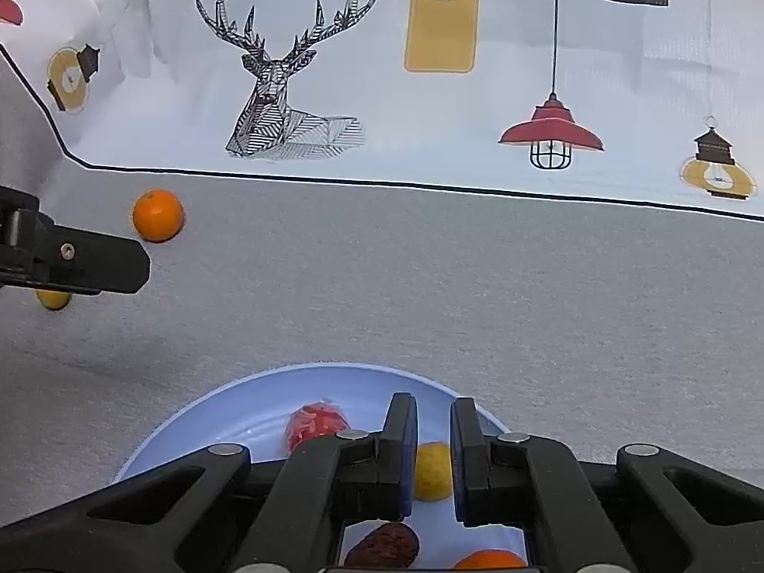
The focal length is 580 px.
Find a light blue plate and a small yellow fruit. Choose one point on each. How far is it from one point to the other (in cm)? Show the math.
Light blue plate: at (251, 411), depth ≈ 26.7 cm
Small yellow fruit: at (432, 470), depth ≈ 23.7 cm
Offset in the image plane ≈ 8.9 cm
Depth offset = 26.7 - 23.7 = 3.0 cm
Straight-line distance = √(offset in the image plane² + depth offset²) = √(8.9² + 3.0²) = 9.4 cm
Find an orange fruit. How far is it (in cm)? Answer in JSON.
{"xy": [157, 214], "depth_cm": 37.6}
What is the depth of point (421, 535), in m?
0.23
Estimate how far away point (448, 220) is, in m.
0.40
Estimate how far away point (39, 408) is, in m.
0.28
